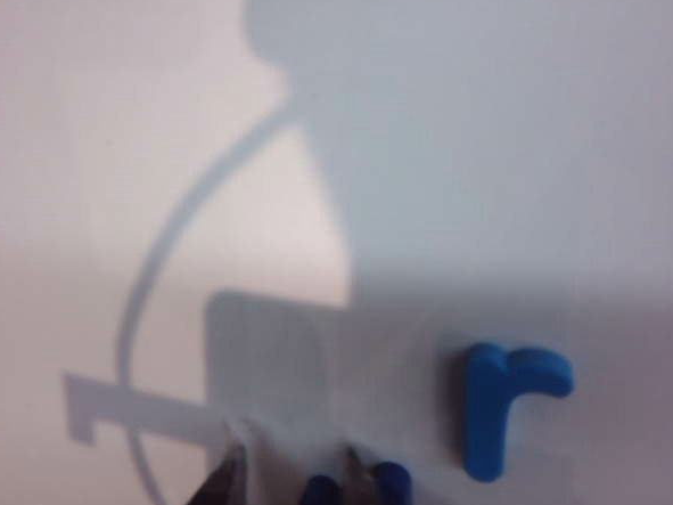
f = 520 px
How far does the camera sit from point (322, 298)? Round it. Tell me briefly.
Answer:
That's 9 cm.
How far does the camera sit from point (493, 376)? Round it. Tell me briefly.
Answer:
That's 8 cm.
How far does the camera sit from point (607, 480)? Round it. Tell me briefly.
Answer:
That's 9 cm.
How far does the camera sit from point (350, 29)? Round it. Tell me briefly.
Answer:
That's 8 cm.
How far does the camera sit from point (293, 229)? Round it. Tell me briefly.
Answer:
That's 9 cm.
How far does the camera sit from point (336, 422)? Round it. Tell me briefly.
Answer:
That's 10 cm.
